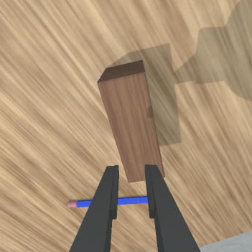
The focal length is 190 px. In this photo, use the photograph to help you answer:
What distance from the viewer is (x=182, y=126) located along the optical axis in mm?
209

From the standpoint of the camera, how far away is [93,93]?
194 mm

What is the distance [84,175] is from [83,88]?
0.12 metres

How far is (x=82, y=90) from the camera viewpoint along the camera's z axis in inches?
7.61

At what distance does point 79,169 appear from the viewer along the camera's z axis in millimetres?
245

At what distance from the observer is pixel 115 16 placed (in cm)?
16.0

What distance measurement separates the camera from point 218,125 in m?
0.21

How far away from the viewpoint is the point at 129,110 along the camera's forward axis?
0.14m

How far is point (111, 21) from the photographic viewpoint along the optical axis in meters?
0.16

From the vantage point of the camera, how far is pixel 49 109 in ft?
0.67

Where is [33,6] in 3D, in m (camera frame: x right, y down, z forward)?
(-0.079, -0.101, 0.159)

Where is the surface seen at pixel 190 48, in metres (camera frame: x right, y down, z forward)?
(0.058, -0.071, 0.170)

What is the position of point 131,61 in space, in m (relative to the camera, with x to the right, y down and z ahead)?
(0.005, -0.061, 0.178)
